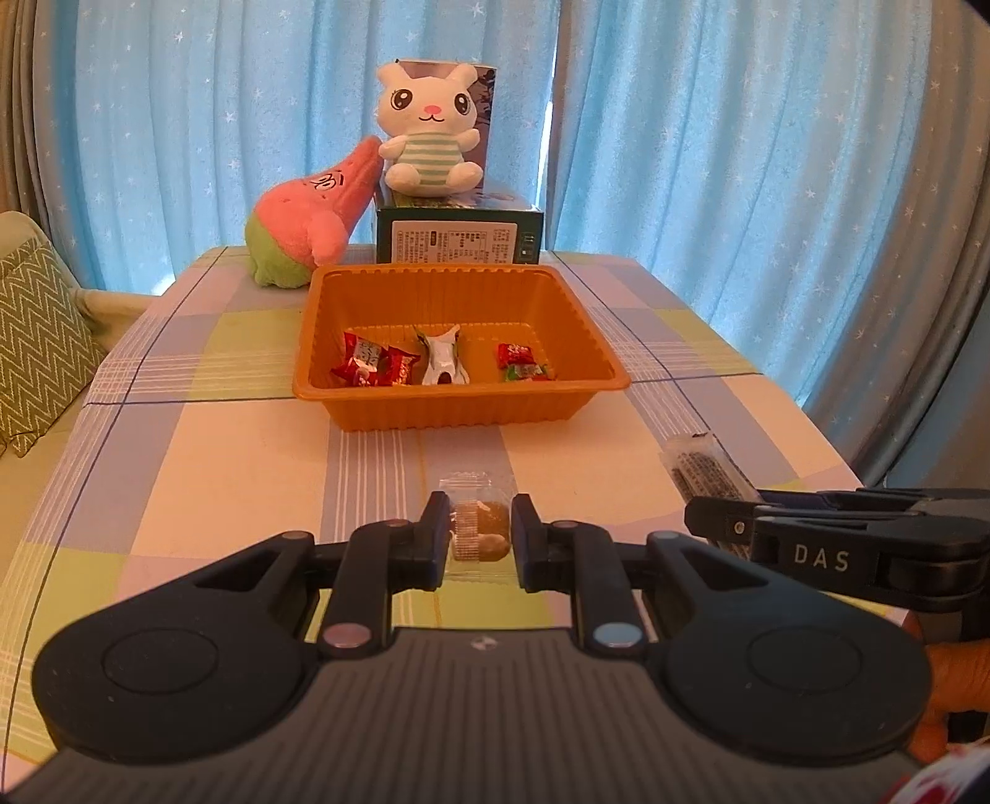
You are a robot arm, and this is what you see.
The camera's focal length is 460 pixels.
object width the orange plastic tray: 27 cm
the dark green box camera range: 53 cm
